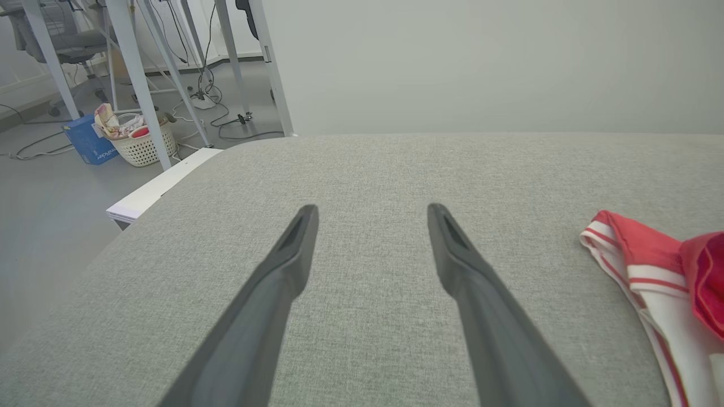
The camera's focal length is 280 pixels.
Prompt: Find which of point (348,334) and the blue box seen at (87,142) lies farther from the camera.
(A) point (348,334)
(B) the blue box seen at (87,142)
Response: B

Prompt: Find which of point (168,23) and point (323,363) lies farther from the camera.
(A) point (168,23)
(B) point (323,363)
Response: A

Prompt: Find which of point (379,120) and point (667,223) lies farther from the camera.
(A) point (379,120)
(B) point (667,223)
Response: A

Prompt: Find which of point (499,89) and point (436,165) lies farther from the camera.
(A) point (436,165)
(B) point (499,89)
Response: B

